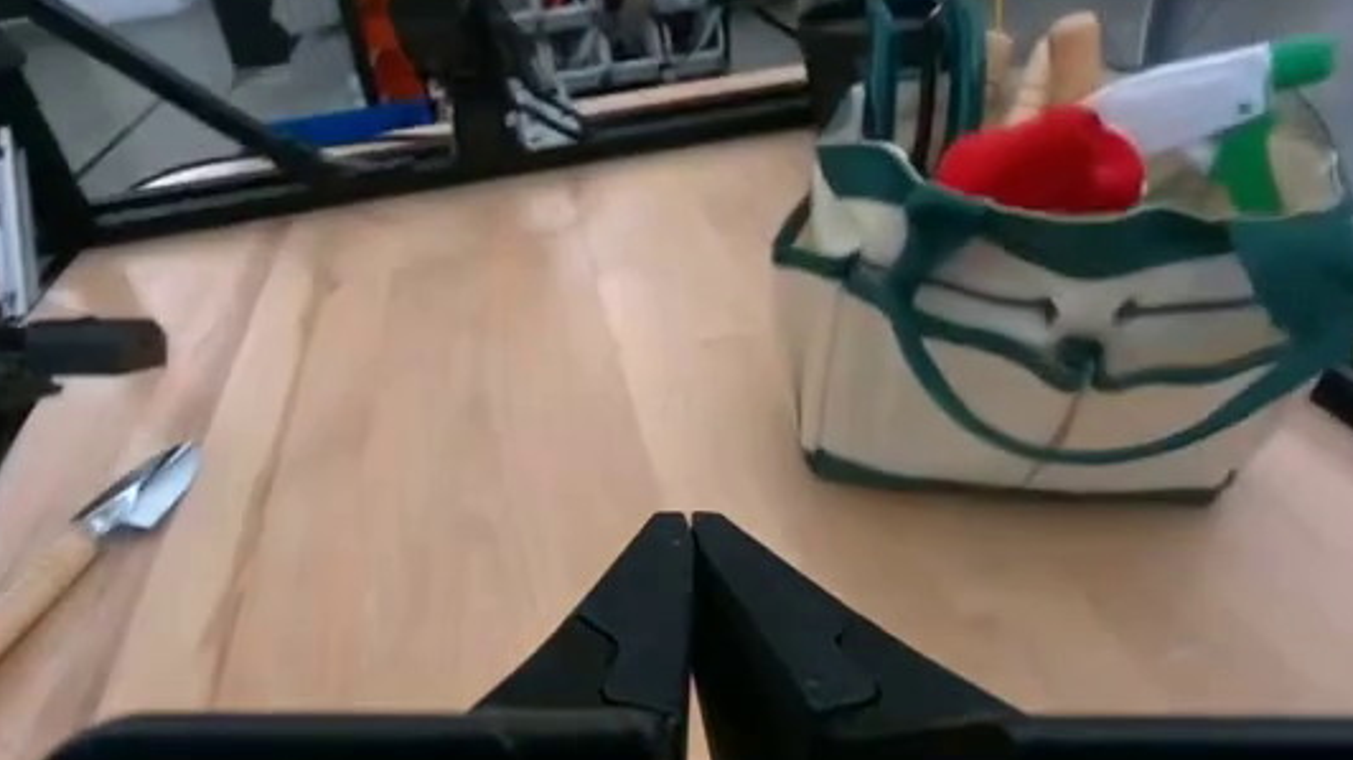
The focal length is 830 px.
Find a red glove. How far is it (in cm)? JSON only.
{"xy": [1046, 158], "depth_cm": 25.5}
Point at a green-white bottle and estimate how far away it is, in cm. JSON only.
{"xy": [1209, 95], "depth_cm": 26.9}
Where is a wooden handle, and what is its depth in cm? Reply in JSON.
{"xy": [1074, 57], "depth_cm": 29.0}
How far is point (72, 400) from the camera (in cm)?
51.0
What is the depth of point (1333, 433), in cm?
35.4
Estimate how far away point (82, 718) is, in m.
0.32
